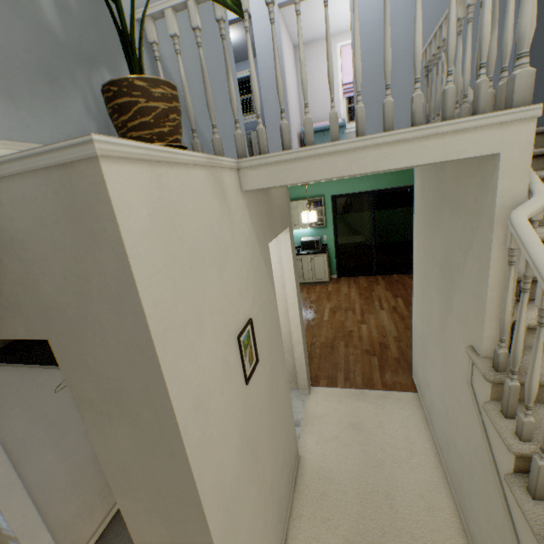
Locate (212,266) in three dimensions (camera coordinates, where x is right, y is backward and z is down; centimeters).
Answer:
(-26, -120, -2)

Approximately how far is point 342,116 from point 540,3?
10.1 ft

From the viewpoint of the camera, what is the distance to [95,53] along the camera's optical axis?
3.94ft

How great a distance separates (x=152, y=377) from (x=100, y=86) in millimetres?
1279

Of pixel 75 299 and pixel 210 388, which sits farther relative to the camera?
pixel 210 388

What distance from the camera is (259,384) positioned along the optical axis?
1.70 meters

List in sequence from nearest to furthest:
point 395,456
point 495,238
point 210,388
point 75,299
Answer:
point 75,299, point 210,388, point 495,238, point 395,456

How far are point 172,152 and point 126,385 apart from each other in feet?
2.67

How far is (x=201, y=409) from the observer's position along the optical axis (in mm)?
1054

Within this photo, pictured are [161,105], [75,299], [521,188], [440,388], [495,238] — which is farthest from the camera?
[440,388]

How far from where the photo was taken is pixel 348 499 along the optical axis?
222 cm

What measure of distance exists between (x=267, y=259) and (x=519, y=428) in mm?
1604

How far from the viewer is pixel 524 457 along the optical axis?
4.09ft

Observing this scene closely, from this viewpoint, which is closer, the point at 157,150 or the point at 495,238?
the point at 157,150

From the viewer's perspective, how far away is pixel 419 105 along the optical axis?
1271 mm

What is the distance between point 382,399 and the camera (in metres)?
3.15

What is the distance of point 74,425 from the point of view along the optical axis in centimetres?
208

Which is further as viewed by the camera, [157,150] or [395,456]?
[395,456]

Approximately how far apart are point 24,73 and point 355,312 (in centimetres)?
523

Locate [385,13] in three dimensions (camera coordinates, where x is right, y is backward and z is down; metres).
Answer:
(0.50, -1.21, -1.15)

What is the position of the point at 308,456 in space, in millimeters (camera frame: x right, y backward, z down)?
(356, -2619, 1780)

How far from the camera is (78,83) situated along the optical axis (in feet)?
3.66

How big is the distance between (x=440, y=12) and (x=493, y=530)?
15.9 ft
